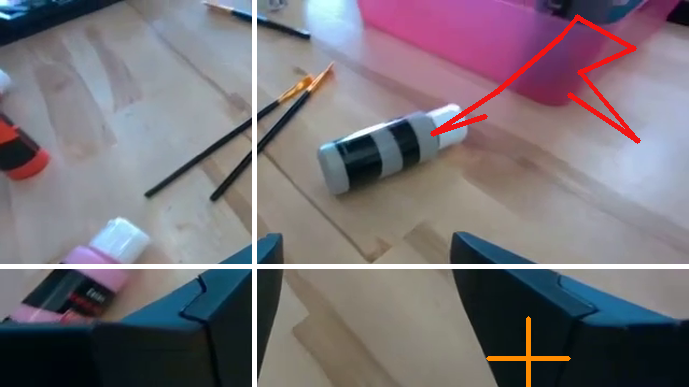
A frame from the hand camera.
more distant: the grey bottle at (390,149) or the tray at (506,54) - The tray.
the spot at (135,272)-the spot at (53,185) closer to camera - The spot at (135,272).
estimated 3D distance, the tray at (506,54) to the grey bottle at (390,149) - 0.130 m.
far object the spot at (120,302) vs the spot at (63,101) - The spot at (63,101).
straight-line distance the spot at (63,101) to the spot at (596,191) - 0.479 m.
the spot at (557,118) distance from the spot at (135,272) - 0.311 m.
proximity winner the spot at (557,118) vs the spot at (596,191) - The spot at (596,191).
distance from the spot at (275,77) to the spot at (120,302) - 0.229 m.
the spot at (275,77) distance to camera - 0.338 m.
